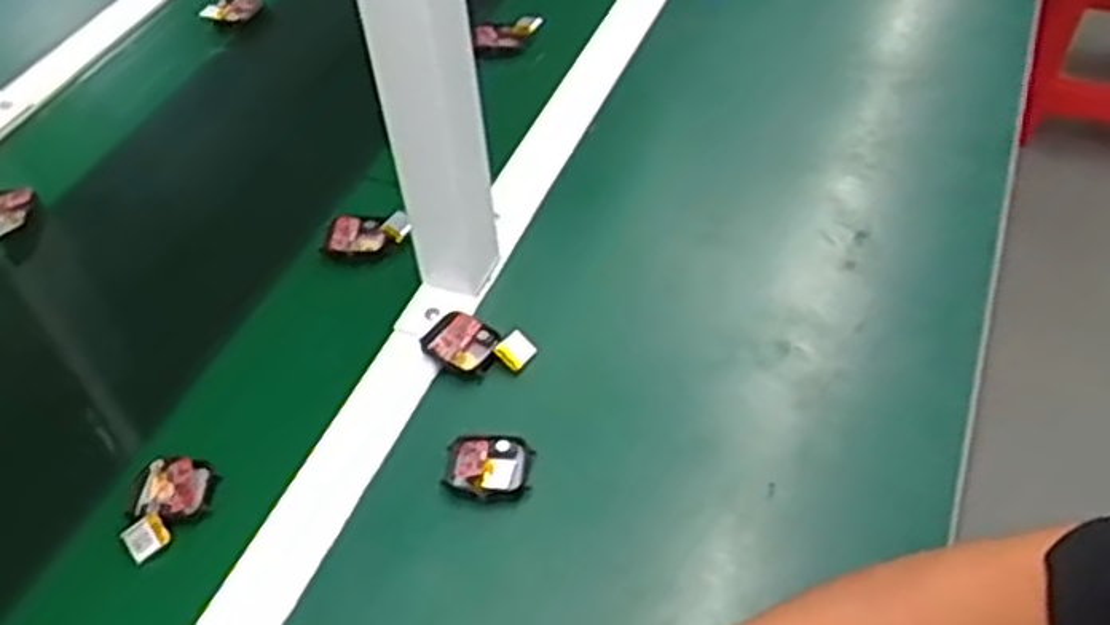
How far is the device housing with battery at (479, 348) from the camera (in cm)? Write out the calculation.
Endpoints: (427, 332), (528, 364)
Physical span ≈ 6.4 cm
Span in the image = sqrt((528 - 427)^2 + (364 - 332)^2) = 106 px
Focal length ≈ 990 px
Distance from the camera = focal length * physical span / span in the image = 990 * 6.4 / 106 = 59.8 cm
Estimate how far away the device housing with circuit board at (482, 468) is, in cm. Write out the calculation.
Endpoints: (446, 468), (531, 468)
Physical span ≈ 4.7 cm
Span in the image = 531 - 446 = 85 px
Distance from the camera = focal length * physical span / span in the image = 990 * 4.7 / 85 = 54.7 cm
